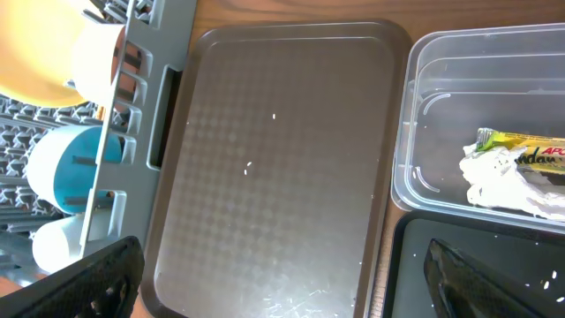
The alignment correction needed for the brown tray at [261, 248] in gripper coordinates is 0.023 metres to the left and 0.169 metres down.
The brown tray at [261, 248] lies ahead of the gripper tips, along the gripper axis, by 0.194 metres.
